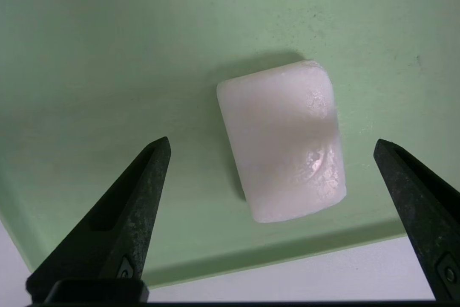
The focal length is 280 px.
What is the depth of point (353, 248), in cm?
20.7
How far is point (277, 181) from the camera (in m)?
0.15
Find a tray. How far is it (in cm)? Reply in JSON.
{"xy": [102, 70], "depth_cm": 15.8}
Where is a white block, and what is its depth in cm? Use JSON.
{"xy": [277, 101], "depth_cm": 14.2}
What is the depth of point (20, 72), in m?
0.15
